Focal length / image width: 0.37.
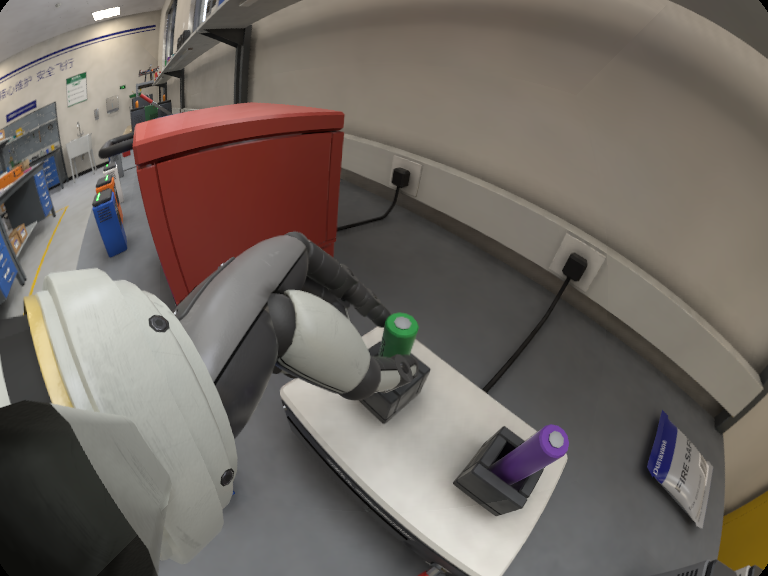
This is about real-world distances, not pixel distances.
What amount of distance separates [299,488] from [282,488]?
0.047ft

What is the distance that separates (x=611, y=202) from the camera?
13.13 inches

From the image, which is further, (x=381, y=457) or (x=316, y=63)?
(x=316, y=63)

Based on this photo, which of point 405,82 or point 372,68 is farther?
point 372,68

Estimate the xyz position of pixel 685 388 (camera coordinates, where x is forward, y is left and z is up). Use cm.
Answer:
(29.4, -56.9, -19.0)

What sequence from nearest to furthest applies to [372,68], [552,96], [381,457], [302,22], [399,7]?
[381,457] < [552,96] < [399,7] < [372,68] < [302,22]

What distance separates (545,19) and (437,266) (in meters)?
0.48

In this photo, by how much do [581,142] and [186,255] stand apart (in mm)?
536

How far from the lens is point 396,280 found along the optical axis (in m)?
0.42

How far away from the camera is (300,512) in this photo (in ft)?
0.56

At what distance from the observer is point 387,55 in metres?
0.49

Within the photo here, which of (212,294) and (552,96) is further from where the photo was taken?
(552,96)

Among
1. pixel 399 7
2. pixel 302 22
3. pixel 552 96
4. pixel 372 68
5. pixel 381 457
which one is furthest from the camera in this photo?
pixel 302 22

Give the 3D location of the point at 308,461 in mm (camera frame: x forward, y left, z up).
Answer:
(206, 64, -148)

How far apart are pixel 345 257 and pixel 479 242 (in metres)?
0.28

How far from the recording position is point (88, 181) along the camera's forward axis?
9.781ft

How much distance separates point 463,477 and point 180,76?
3303 mm

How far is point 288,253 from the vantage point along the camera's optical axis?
9.4 cm

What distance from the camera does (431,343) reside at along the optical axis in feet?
1.09

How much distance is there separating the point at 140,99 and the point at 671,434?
501.0cm

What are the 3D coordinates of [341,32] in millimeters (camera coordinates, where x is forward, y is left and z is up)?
(531, 112, 672)

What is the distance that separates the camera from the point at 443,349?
32.7cm

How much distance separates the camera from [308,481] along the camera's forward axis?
192 mm
